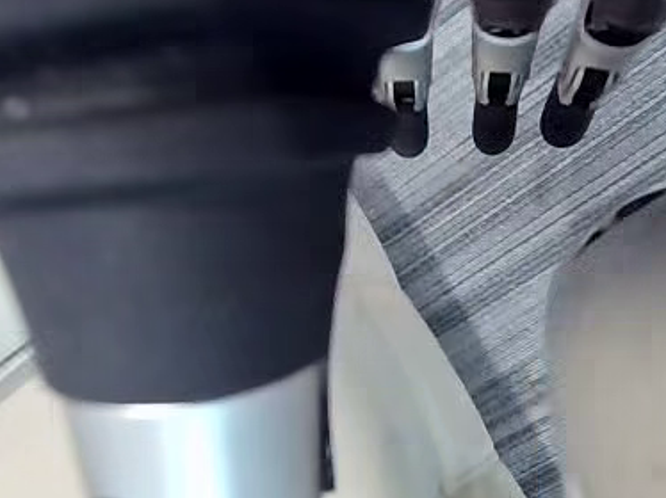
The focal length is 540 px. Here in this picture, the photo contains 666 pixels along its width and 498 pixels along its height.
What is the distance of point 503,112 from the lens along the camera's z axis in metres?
0.183

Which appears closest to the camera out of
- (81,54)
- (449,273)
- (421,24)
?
(81,54)

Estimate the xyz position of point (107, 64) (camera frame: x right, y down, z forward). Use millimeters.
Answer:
(-17, -14, 44)

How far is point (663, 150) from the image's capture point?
1.802 ft

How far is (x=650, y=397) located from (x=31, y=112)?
0.228 feet

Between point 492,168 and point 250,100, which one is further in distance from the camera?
point 492,168

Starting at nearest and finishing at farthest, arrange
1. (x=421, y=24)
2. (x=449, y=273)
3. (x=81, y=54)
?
1. (x=81, y=54)
2. (x=421, y=24)
3. (x=449, y=273)

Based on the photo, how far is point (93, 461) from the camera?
55 mm

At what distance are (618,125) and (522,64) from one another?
50.3cm

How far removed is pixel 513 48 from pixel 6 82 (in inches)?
5.18

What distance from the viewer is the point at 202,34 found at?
44 mm

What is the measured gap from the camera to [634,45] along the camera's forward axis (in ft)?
0.430

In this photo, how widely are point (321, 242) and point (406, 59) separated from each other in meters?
0.102

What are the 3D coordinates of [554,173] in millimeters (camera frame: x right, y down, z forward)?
(257, -89, 594)

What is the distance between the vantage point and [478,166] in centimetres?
63.6

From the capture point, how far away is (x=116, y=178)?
0.043 metres

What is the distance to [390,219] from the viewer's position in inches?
26.45

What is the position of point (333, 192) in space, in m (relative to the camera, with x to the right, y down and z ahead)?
(0.000, -0.006, 0.053)

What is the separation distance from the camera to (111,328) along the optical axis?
0.049 m

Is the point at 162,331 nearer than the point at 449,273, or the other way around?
the point at 162,331

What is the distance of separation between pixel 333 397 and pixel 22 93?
265 mm
